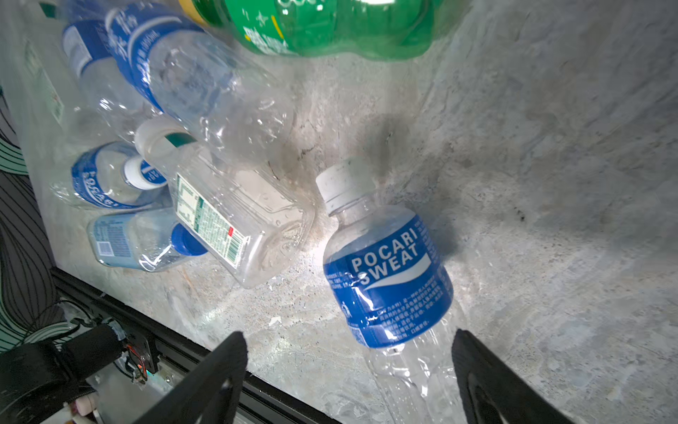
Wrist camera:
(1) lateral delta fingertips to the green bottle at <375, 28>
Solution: The side offset from the fingertips to the green bottle at <375, 28> works out to 0.014 m right.
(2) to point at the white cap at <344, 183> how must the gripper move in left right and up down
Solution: Getting the TCP in line with the white cap at <344, 183> takes 0.000 m left and 0.042 m up.
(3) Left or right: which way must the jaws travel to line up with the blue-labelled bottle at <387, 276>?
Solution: From the hand's current position, the blue-labelled bottle at <387, 276> is to the right.
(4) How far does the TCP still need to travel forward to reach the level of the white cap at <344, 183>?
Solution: The forward offset of the white cap at <344, 183> from the gripper's fingertips along the tool axis is 0.057 m.
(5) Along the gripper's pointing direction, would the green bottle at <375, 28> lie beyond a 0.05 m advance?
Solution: yes
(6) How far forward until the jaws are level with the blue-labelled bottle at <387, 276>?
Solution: The approach-axis offset between the TCP and the blue-labelled bottle at <387, 276> is 0.024 m.
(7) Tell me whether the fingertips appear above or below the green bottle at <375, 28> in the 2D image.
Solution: In the 2D image, the fingertips are below the green bottle at <375, 28>.
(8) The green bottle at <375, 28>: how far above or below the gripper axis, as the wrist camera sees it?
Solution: The vertical component of the green bottle at <375, 28>'s offset from the gripper axis, in the wrist image, is 0.107 m up.
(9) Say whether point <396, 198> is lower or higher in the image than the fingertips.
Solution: In the image, point <396, 198> appears higher than the fingertips.
